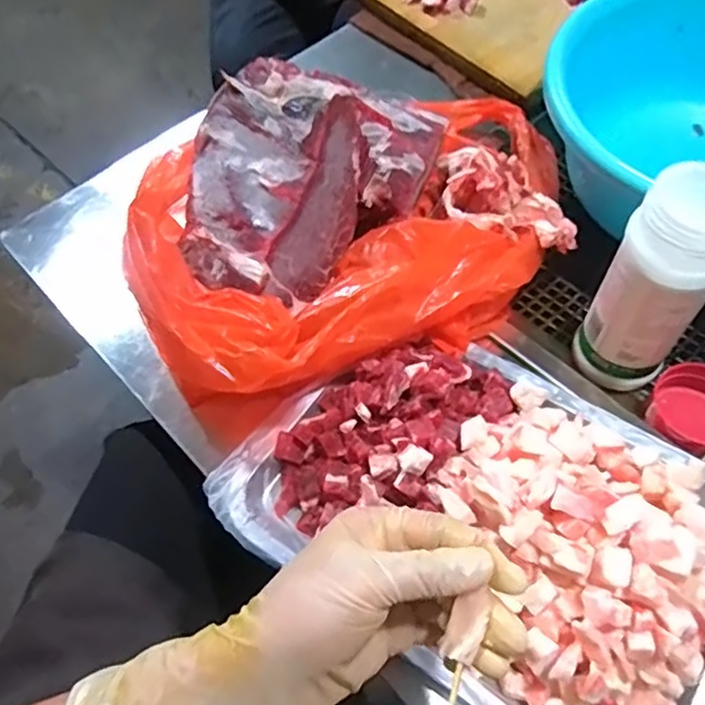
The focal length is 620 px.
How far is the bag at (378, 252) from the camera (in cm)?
45.2
